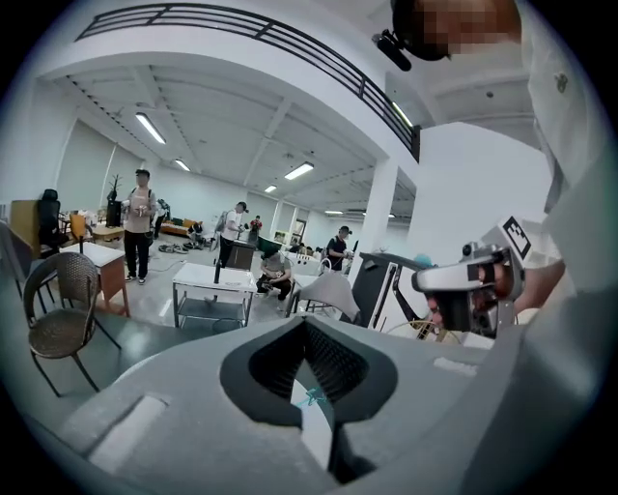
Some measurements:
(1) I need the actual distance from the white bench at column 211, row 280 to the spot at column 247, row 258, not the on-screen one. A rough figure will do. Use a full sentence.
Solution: A straight line from the white bench at column 211, row 280 to the spot at column 247, row 258 would be 2.3m long.
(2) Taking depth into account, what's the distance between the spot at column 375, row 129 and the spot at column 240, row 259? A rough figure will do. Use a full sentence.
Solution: The distance of the spot at column 375, row 129 from the spot at column 240, row 259 is about 3.5m.
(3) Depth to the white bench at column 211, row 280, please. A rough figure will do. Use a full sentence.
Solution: In camera coordinates, the white bench at column 211, row 280 has a depth of 1.1m.
